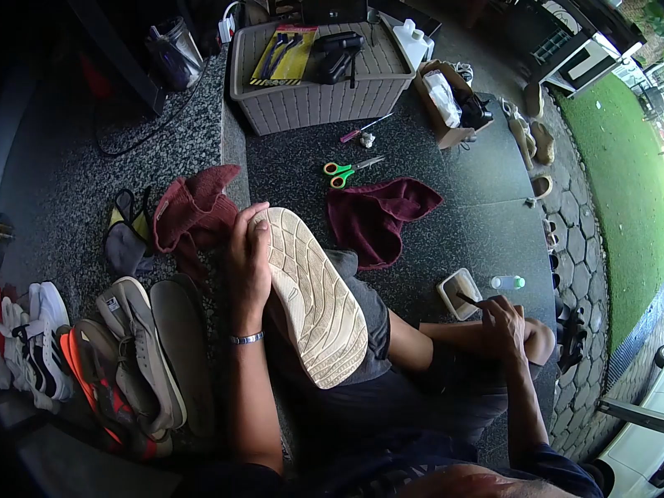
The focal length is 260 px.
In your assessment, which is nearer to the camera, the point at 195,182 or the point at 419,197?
the point at 195,182

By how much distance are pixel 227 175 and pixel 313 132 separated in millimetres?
296

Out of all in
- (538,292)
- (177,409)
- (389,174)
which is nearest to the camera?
(177,409)

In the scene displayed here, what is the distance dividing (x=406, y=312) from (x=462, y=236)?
0.24 metres

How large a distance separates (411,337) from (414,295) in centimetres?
13.9

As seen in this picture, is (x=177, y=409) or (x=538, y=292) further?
(x=538, y=292)

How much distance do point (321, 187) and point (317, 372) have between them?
1.307ft

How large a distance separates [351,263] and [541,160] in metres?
1.21

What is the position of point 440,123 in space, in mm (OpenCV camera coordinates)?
(287, -349, 594)

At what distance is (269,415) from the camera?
31.1cm

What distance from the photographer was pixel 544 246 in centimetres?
74.4

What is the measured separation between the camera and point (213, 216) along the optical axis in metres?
0.36

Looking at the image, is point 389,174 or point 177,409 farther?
point 389,174

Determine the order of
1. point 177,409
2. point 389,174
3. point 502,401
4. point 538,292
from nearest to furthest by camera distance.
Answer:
point 177,409 < point 502,401 < point 389,174 < point 538,292

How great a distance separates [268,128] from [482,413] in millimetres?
795

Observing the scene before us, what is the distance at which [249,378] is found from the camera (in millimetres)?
304

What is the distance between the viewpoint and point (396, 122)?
2.000 feet

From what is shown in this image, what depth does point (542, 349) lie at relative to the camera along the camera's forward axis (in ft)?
1.31

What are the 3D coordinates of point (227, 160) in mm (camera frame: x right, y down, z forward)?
(-198, -166, 432)

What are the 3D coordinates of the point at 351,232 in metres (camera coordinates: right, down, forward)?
(0.043, -0.035, 0.549)

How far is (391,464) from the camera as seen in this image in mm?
257

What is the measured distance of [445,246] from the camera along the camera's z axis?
22.63 inches

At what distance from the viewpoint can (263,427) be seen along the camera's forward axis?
0.29 metres
